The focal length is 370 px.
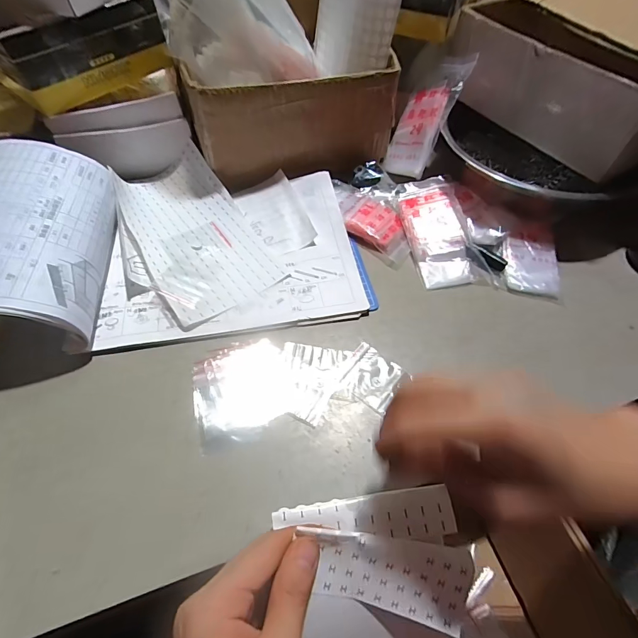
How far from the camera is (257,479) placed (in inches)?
11.00

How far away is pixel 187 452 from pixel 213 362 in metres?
0.08

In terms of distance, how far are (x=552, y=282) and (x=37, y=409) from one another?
505mm

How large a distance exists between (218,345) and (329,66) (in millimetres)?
410

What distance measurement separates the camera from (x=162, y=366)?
0.33 metres

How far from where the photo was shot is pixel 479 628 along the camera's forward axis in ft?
1.13

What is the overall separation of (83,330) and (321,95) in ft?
1.16

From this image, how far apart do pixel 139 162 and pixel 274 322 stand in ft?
1.00

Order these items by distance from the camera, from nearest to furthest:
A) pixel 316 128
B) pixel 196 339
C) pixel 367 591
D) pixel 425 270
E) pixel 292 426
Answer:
pixel 367 591 → pixel 292 426 → pixel 196 339 → pixel 425 270 → pixel 316 128

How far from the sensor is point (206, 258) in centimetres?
40.7

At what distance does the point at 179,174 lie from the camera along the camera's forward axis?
19.07 inches

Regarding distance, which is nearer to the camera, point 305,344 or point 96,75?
point 305,344

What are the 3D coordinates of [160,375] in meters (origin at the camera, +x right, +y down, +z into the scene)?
(-0.142, 0.051, 0.329)

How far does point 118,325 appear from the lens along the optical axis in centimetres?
35.0

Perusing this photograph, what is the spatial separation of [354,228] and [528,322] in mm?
209

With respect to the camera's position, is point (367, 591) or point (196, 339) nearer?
point (367, 591)

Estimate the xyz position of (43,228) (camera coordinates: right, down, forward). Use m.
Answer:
(-0.248, -0.082, 0.329)

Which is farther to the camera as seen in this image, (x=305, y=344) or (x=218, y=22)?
(x=218, y=22)

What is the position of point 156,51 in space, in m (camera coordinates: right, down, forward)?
(-0.203, -0.335, 0.459)

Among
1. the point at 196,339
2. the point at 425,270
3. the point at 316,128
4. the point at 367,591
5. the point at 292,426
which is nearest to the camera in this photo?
the point at 367,591

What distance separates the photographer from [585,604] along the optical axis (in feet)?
1.00

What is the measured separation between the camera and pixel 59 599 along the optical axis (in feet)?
0.78

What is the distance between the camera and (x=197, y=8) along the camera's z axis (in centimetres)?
44.5
